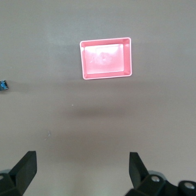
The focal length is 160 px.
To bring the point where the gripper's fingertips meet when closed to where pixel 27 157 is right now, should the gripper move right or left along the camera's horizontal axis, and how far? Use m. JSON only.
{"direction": "left", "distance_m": 0.046}

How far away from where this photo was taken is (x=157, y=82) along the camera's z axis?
1.797ft

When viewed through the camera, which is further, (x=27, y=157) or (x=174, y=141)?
(x=174, y=141)

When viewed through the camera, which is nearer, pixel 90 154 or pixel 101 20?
pixel 101 20

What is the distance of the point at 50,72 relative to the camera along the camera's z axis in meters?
0.52

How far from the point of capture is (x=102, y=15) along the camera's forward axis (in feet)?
1.62

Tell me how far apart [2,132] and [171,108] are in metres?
0.62

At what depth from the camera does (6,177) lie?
0.11 metres

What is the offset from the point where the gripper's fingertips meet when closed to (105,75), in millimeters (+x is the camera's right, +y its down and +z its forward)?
(36, -131, 338)

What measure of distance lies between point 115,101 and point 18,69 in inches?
13.56

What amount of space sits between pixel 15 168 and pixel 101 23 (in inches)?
19.02

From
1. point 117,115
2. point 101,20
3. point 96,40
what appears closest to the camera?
point 96,40

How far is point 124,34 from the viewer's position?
1.668ft

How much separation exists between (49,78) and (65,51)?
0.340ft

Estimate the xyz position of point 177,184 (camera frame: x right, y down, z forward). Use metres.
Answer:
(0.322, 0.352, 0.643)

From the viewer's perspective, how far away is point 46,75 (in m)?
0.53

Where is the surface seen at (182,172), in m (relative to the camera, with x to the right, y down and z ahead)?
(0.338, 0.299, 0.634)

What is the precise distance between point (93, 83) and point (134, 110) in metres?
0.18

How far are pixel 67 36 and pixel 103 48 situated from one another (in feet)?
0.40

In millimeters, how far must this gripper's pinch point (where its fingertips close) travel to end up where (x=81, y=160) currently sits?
477

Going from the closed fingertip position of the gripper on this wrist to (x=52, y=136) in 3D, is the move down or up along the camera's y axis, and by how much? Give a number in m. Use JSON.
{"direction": "down", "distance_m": 0.083}

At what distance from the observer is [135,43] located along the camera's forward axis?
51.6cm

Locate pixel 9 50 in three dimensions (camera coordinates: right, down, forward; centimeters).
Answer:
(-28.7, -15.5, 50.2)

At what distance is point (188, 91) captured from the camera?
22.05 inches

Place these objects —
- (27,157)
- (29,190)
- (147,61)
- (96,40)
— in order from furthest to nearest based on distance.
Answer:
(29,190) → (147,61) → (96,40) → (27,157)

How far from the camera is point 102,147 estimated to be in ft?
1.95

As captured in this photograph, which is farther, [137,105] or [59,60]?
[137,105]
